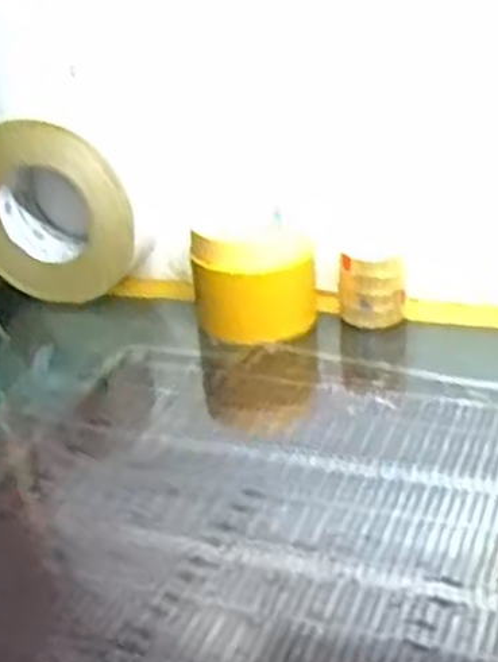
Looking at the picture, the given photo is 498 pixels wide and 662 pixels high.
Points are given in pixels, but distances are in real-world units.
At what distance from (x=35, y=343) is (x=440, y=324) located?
13.07 inches

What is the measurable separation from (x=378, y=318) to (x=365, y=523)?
0.803ft

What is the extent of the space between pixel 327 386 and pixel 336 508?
25.7cm

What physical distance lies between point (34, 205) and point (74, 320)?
3.97 inches

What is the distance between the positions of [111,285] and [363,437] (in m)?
0.22

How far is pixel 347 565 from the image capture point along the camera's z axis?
0.49 metres

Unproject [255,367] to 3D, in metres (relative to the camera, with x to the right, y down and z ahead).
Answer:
(0.005, 0.025, 0.709)

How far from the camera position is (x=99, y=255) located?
772 mm

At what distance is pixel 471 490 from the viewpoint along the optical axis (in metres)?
0.55

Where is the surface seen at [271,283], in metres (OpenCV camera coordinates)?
(0.016, -0.033, 0.745)

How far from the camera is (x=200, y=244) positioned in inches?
28.95

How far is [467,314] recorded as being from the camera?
780mm

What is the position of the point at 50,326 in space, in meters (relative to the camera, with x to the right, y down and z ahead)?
(-0.164, -0.003, 0.858)

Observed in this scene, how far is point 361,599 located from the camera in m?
0.47

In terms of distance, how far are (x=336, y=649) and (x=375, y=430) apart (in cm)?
34.2

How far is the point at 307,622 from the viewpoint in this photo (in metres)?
0.46

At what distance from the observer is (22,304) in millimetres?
834

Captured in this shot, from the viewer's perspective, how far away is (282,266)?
744 mm
